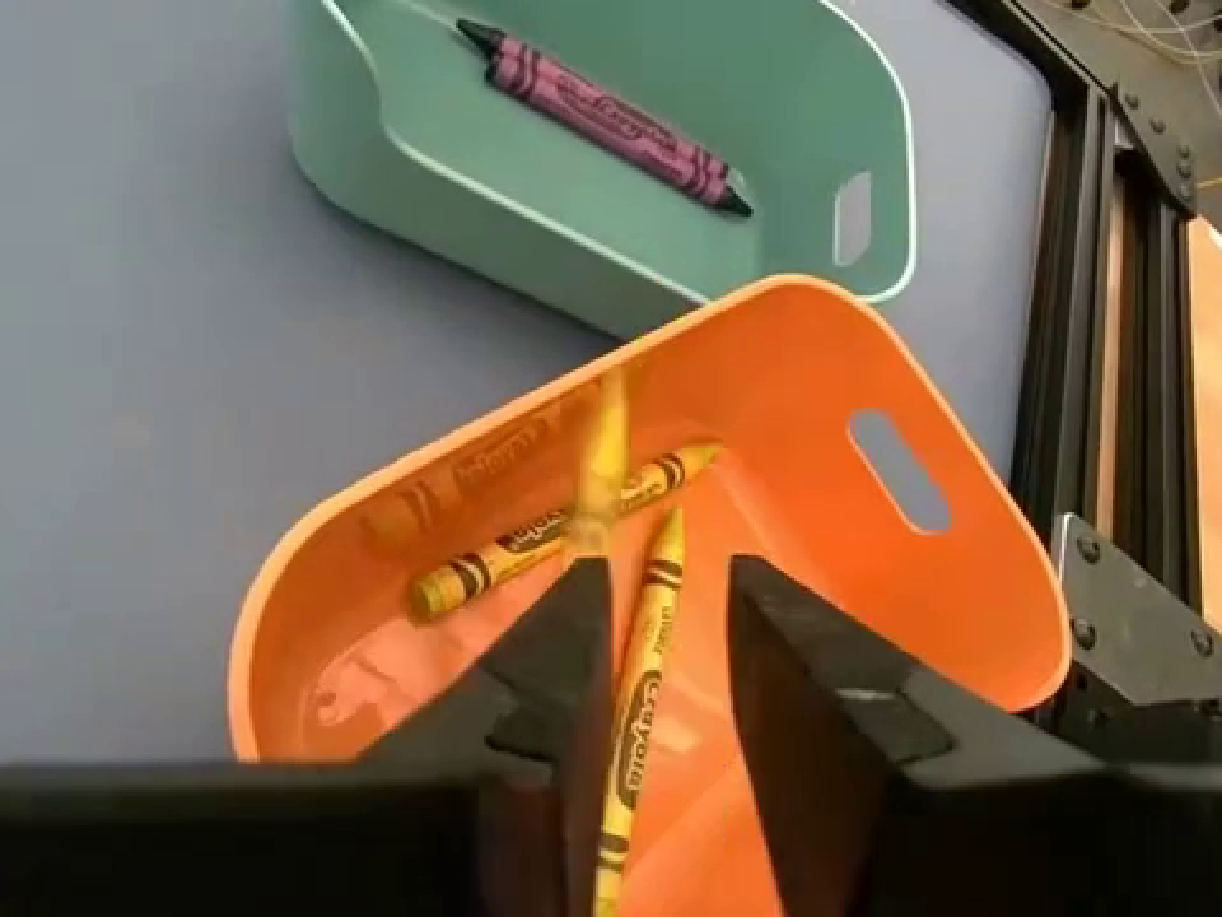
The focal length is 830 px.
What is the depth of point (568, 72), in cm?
24.4
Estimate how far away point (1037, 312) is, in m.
0.334
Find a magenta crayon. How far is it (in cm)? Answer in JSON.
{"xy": [530, 77], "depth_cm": 23.8}
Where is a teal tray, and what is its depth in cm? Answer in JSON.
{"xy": [757, 72], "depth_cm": 24.5}
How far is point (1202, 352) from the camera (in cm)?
39.4
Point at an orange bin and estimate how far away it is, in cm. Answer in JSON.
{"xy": [757, 378], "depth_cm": 20.2}
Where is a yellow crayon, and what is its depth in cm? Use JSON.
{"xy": [665, 561], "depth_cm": 19.6}
